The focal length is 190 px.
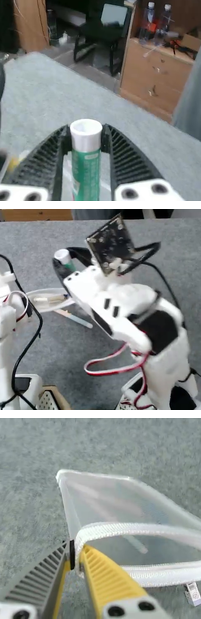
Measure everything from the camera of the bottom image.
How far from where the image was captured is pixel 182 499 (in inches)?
13.84

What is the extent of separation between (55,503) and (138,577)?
193 mm

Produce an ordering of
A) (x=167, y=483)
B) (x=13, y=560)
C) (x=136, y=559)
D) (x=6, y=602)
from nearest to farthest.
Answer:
(x=6, y=602) < (x=13, y=560) < (x=136, y=559) < (x=167, y=483)

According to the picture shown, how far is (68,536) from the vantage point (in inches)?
11.54

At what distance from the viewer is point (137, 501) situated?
0.309m

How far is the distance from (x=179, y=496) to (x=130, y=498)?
0.334 feet

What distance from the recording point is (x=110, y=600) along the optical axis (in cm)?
8.3

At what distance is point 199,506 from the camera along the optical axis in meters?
0.359

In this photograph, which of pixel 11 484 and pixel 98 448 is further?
pixel 98 448

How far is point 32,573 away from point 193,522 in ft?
1.047

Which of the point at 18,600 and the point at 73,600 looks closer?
the point at 18,600

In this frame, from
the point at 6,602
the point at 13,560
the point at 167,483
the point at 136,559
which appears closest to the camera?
the point at 6,602

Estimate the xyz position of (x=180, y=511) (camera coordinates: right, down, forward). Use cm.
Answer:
(13.7, -1.2, 34.4)

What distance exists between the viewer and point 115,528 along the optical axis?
0.440 feet

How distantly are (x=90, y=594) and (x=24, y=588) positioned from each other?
31mm

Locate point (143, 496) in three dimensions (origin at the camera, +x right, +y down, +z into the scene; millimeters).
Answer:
(70, -36, 320)

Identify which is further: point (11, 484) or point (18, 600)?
point (11, 484)

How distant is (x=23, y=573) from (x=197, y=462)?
372 millimetres

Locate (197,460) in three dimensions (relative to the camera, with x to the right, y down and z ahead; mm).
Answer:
(179, -107, 369)

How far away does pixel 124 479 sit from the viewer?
1.055 feet

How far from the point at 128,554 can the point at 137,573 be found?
0.166 m

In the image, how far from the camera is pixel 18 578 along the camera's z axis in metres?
0.089

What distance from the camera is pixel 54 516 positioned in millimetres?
291
